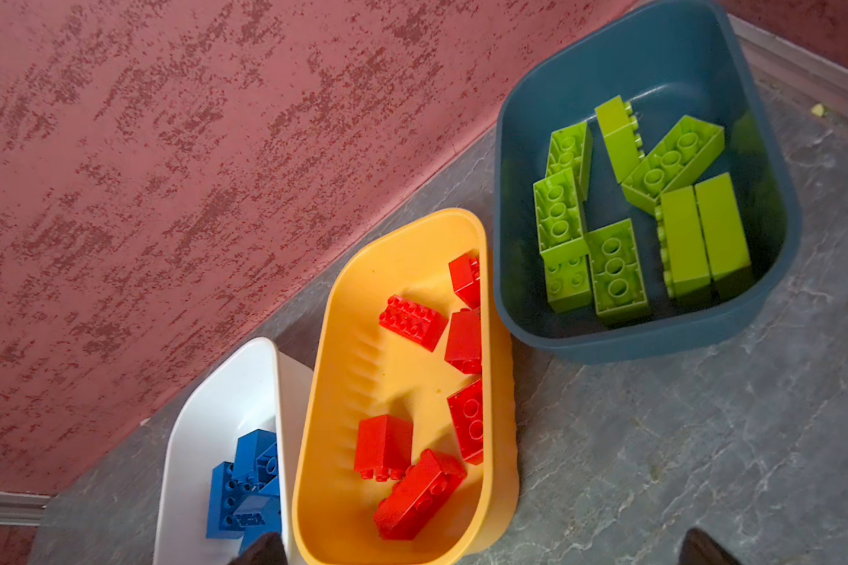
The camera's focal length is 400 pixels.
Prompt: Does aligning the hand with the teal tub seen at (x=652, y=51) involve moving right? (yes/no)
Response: Yes.

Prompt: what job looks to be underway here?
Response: Toy bricks are being sorted by colour into separate bins.

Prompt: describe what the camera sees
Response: Three open plastic bins sit on a grey marbled surface beside a reddish textured wall, with blue bricks in the white one, red in the yellow one and green in the dark teal one.

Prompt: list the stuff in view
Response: plastic bins, toy bricks, marbled surface, reddish wall

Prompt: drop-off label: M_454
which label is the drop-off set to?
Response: The drop-off label is M_454.

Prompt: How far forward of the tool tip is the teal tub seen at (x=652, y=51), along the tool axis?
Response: Estimated 12.1 in.

